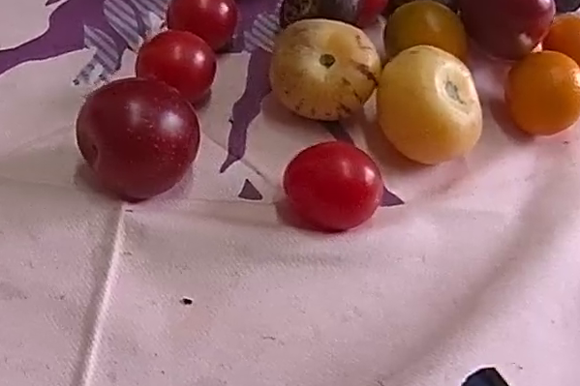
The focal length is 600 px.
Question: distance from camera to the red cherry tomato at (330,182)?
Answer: Around 17.9 cm.

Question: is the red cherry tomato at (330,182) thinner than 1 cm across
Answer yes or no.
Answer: no

